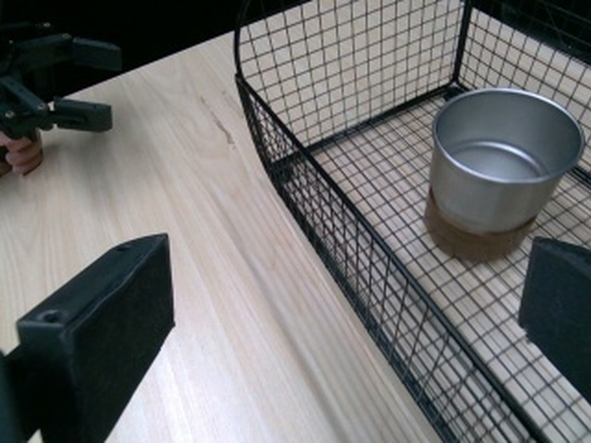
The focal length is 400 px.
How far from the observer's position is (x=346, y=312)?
0.267 m

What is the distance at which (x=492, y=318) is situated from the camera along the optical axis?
0.812 ft

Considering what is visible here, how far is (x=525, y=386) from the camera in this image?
22.2cm

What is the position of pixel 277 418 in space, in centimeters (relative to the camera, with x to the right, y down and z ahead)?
(-1.0, 11.5, 23.4)

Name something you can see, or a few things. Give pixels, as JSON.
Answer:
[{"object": "cup", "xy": [499, 176]}]

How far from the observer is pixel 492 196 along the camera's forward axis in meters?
0.209

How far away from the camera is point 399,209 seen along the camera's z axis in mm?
309

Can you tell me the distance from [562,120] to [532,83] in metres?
0.184

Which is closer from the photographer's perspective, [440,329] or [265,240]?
[440,329]

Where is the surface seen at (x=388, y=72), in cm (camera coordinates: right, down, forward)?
(9.8, -15.7, 41.9)

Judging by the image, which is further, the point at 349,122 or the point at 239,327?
the point at 349,122

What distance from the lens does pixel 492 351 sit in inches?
9.21

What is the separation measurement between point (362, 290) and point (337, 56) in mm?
297

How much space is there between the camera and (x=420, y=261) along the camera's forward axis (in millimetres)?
279

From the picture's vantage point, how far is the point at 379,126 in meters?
0.369

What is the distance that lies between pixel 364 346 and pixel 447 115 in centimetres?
15.3

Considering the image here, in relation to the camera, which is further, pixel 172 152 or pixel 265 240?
pixel 172 152

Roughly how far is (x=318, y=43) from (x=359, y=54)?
0.057m
